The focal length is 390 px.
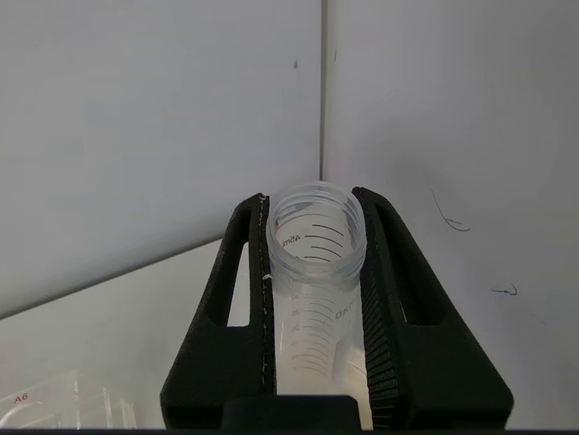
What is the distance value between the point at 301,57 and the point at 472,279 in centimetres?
16.7

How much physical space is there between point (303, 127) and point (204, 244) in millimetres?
129

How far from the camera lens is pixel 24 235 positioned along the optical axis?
10.00 inches

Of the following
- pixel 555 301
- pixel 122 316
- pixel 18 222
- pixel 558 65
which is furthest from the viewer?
pixel 122 316

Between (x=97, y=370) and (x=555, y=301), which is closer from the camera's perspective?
(x=555, y=301)

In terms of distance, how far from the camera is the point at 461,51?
0.149m

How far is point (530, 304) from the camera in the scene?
0.161 meters

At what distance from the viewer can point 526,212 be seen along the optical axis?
14.7cm

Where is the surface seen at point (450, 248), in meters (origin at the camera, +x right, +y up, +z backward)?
(0.081, -0.015, -0.200)

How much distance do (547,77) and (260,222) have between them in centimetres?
10.5

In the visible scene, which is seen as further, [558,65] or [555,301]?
[555,301]

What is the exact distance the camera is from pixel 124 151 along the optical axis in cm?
24.4

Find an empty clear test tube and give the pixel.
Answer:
[316, 241]

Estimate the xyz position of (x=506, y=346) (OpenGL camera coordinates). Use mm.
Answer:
(102, -61, -186)

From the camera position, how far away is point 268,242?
0.470 feet

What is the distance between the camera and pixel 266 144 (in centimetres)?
29.0

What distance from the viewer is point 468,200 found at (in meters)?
0.174

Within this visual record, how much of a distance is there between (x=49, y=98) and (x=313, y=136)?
0.589 ft
